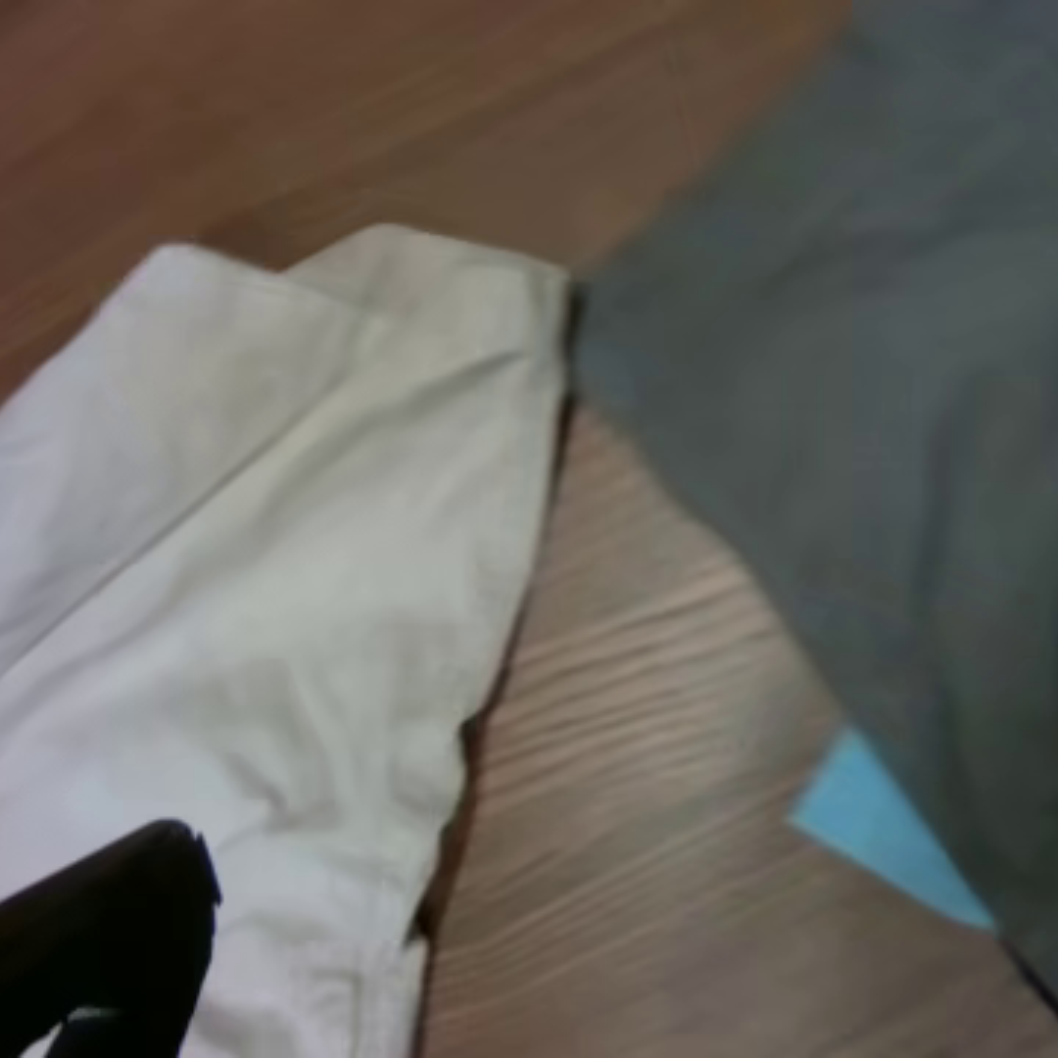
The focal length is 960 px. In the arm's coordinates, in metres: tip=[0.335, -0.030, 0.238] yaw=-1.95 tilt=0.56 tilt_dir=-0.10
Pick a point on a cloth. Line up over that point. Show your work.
Cloth: pixel (166, 618)
Spot straight below the gripper: (782, 700)
Gap right in the image ≈ -0.251 m
Gap up in the image ≈ 0.028 m
Image right, in the arm's axes = (cos(yaw), sin(yaw)) = (cos(-1.95), sin(-1.95)) = (-0.370, -0.929)
Image up, in the arm's axes = (-sin(yaw), cos(yaw)) = (0.929, -0.370)
Move = gap right · image right + gap up · image up = -0.251 · (-0.370, -0.929) + 0.028 · (0.929, -0.370) = (0.119, 0.223) m
New position = tip + move = (0.335, -0.030) + (0.119, 0.223) = (0.454, 0.193) m
Length of the move = √(0.119² + 0.223²) = 0.253 m
Lined up already (within 0.02 m)? 0.253 ≥ 0.02, so no
